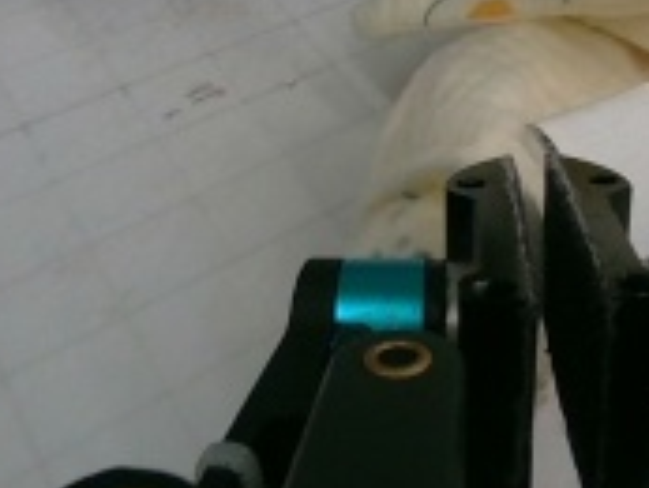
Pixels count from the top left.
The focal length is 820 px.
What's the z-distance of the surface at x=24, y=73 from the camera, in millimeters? 210 millimeters
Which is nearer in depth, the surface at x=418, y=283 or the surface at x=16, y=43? The surface at x=418, y=283
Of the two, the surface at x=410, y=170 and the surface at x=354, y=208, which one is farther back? The surface at x=354, y=208
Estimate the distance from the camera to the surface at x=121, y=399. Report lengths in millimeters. 160 millimeters
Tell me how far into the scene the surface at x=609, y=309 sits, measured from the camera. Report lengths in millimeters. 73 millimeters
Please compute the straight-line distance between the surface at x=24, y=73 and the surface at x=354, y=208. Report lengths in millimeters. 90 millimeters
